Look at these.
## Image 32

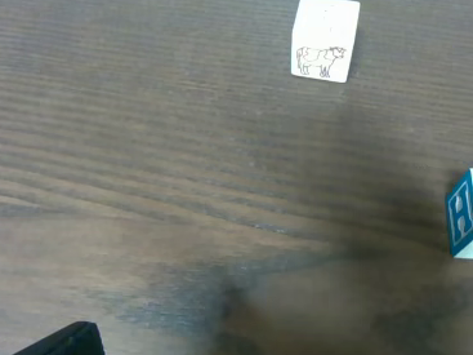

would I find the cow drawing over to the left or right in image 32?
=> right
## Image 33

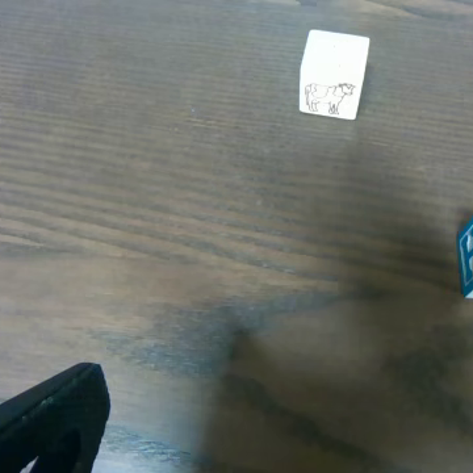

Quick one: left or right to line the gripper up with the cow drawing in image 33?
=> right
